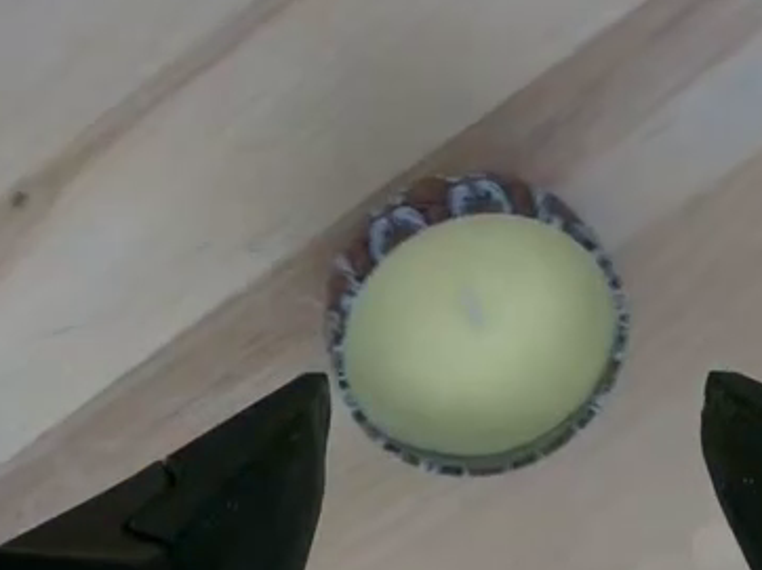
How far off are the gripper fingertips from the patterned tin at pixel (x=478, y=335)?
About 1.2 in.
